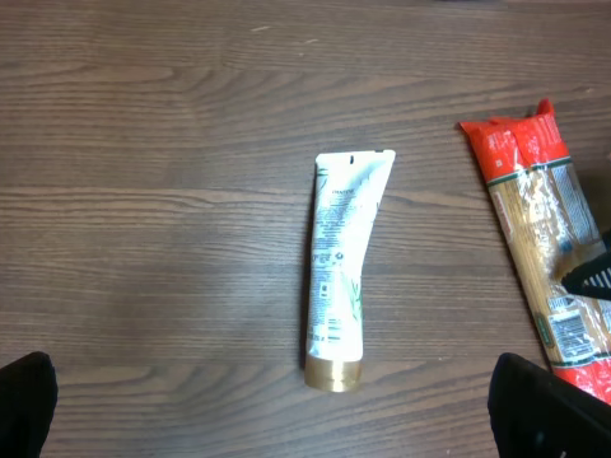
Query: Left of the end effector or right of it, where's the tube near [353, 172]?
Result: Right
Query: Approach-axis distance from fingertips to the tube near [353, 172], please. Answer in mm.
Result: 287 mm
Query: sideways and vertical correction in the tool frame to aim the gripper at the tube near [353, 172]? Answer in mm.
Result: 78 mm right; 45 mm down
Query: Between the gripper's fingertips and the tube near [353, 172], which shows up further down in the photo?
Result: The gripper's fingertips
